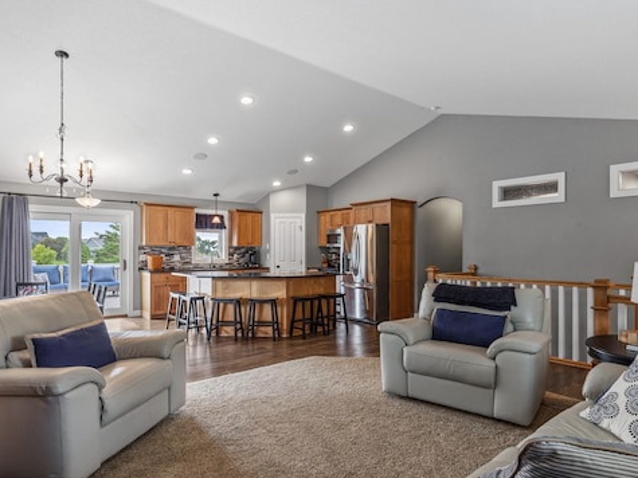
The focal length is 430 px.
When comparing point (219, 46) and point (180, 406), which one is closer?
point (180, 406)

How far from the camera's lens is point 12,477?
2.15 metres

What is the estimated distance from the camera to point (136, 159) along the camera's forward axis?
6.80 m

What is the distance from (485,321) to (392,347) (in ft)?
2.48

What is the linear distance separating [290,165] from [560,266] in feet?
15.5

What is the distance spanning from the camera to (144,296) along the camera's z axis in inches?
321

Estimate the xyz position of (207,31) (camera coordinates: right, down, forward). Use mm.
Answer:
(-1057, -1980, 4171)

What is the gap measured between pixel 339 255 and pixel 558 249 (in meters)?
4.37

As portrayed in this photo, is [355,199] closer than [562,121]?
No

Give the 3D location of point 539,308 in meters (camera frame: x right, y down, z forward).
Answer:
(1.74, 0.55, 3.29)

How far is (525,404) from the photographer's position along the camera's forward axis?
2.79 m

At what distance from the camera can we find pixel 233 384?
12.5 ft

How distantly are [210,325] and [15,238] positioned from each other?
3.60 meters

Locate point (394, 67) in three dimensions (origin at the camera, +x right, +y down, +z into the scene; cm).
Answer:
(71, -161, 402)

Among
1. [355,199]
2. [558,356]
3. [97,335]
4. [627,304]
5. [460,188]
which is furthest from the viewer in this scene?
[355,199]

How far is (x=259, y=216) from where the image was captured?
977cm

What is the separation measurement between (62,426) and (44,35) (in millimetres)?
3536

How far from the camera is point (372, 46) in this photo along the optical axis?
3.57 meters

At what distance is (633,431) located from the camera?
163 centimetres

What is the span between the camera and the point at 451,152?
6.70 m

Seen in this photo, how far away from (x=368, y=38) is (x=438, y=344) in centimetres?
249

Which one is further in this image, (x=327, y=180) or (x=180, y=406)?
(x=327, y=180)

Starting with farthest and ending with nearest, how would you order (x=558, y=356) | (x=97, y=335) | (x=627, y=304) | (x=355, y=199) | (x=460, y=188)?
1. (x=355, y=199)
2. (x=460, y=188)
3. (x=558, y=356)
4. (x=627, y=304)
5. (x=97, y=335)
